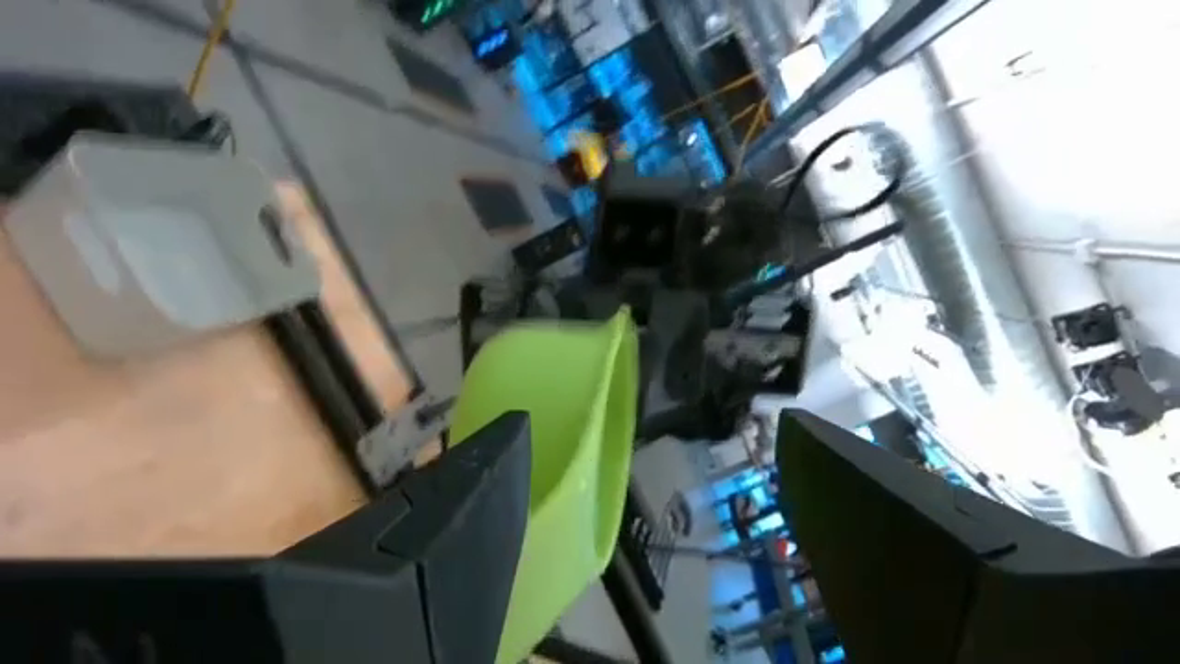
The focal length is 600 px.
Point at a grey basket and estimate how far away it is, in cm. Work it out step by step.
Location: (159, 249)
Edges: (29, 272), (269, 192)
Size in the image = sqrt((269 - 29)^2 + (272 - 192)^2) = 253 px
Real size ≈ 19.8 cm
Depth = focal length * real size / size in the image = 600 * 19.8 / 253 = 47.0 cm
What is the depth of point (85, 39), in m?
1.703
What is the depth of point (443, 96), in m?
4.478
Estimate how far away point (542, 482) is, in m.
0.145
